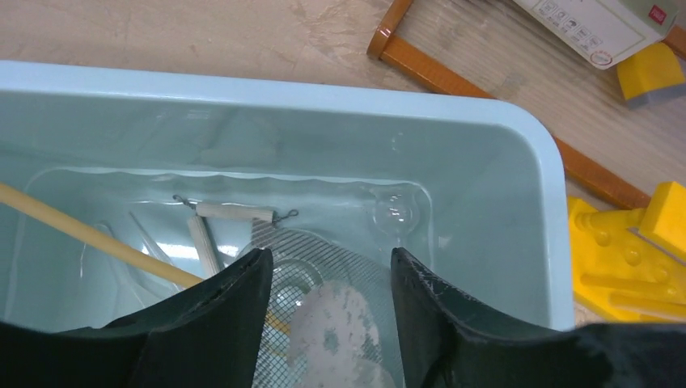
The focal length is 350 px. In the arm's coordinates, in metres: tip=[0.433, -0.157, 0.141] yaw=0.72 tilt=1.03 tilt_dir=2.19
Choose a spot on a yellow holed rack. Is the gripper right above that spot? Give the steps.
Yellow holed rack: pixel (627, 242)
Where the gripper would land: (312, 257)
Gap right in the image ≈ 0.265 m
Gap up in the image ≈ 0.012 m
Image right, in the arm's axes = (cos(yaw), sin(yaw)) = (cos(0.72), sin(0.72)) = (0.752, 0.659)
Image up, in the arm's axes = (-sin(yaw), cos(yaw)) = (-0.659, 0.752)
Move = gap right · image right + gap up · image up = 0.265 · (0.752, 0.659) + 0.012 · (-0.659, 0.752) = (0.191, 0.184) m
New position = tip + move = (0.433, -0.157) + (0.191, 0.184) = (0.624, 0.027) m
Distance to move = √(0.191² + 0.184²) = 0.265 m
Lined up (within 0.02 m)? 0.265 ≥ 0.02, so no
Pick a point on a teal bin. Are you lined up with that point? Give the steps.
Teal bin: pixel (122, 137)
Where the gripper would land: (312, 257)
Gap right in the image ≈ -0.096 m
Gap up in the image ≈ 0.053 m
Image right, in the arm's axes = (cos(yaw), sin(yaw)) = (cos(0.72), sin(0.72)) = (0.752, 0.659)
Image up, in the arm's axes = (-sin(yaw), cos(yaw)) = (-0.659, 0.752)
Move = gap right · image right + gap up · image up = -0.096 · (0.752, 0.659) + 0.053 · (-0.659, 0.752) = (-0.107, -0.023) m
New position = tip + move = (0.433, -0.157) + (-0.107, -0.023) = (0.326, -0.180) m
Distance to move = √((-0.107)² + (-0.023)²) = 0.109 m
Lined up (within 0.02 m)? 0.109 ≥ 0.02, so no
